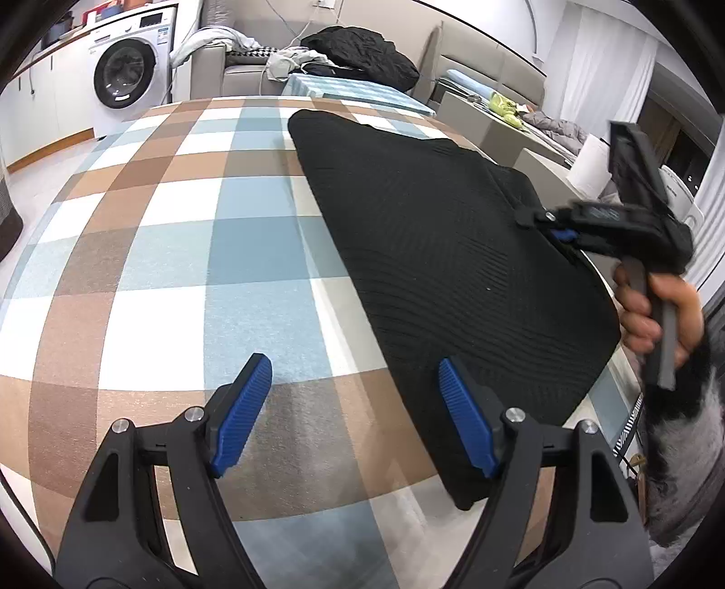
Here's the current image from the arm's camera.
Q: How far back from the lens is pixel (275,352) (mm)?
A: approximately 144mm
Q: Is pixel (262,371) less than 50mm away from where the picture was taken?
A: no
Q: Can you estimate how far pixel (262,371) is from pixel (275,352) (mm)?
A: approximately 35mm
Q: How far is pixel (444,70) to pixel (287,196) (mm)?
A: approximately 4087mm
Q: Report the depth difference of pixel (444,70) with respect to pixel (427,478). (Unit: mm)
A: approximately 2705mm
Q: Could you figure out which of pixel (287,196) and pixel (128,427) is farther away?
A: pixel (287,196)
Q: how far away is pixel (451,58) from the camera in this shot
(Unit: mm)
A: approximately 2695mm
